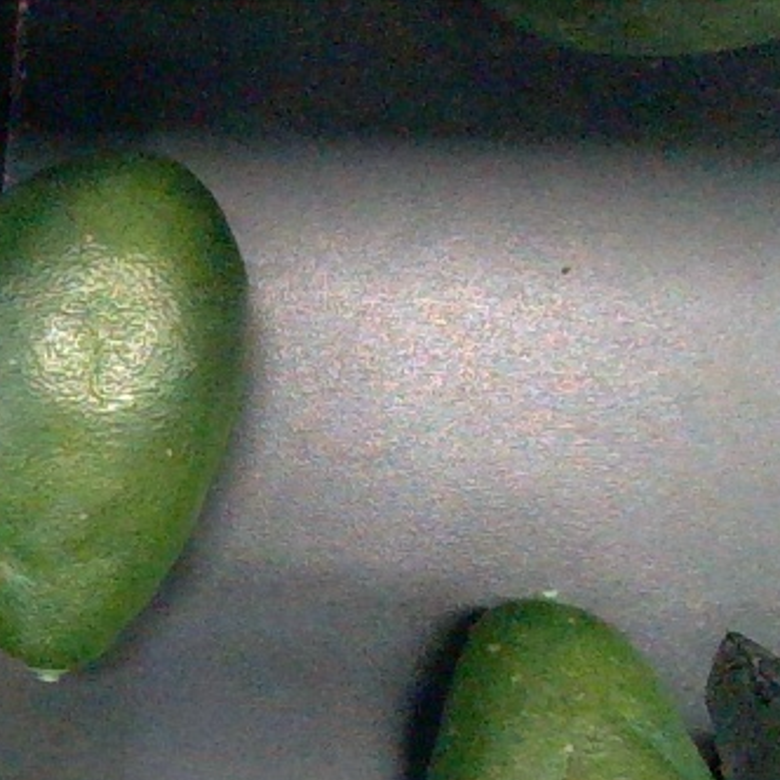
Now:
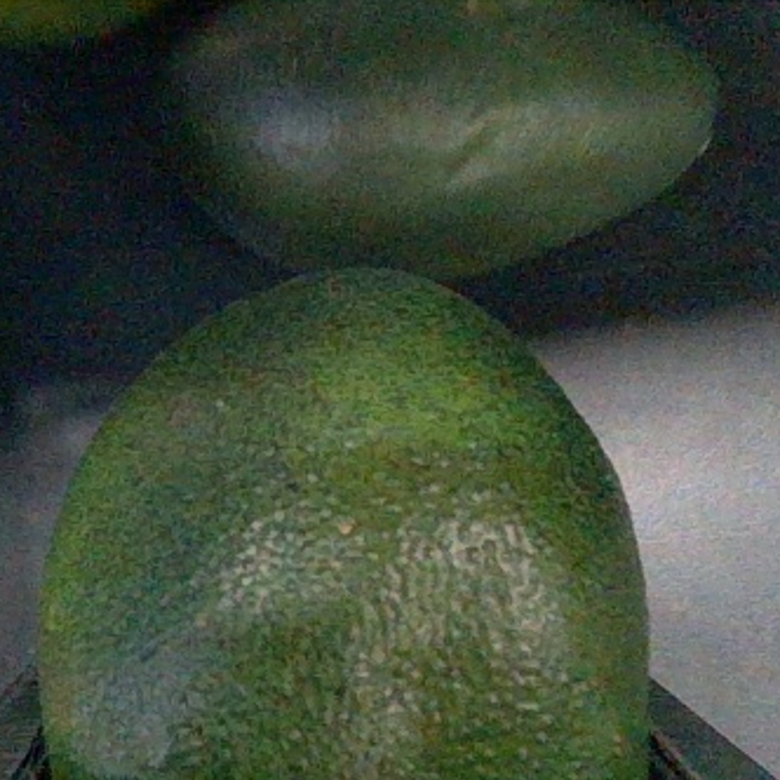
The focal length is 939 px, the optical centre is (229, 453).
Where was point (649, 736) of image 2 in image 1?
on the gripper
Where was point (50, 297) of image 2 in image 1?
[199, 16]
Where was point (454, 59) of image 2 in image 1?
out of view
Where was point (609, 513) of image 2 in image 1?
on the gripper
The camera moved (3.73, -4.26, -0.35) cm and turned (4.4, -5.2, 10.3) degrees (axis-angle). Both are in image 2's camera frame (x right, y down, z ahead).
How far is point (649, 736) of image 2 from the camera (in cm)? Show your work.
Same point in image 1: it moves with the camera, so can't triangulate
Estimated depth ≈ 7.5 cm
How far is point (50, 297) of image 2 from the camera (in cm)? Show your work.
Same point in image 1: (199, 16)
Lens distortion: small
Without the rotation = (199, 16) rotated by (-4.4, 5.2, -10.3) degrees = (215, 106)
Parallax in y = 106 − 297 = -191 px
Pixels from centre = 106 − 453 = -347 px
Depth = (focal length × move down − pixels from centre × move ahead) / parallax = (939 × (-4.26) − (-347) × (-0.35)) / (-191) = (-4000.14 − 121.45) / (-191) = -4121.59 / (-191) = 21.6 cm
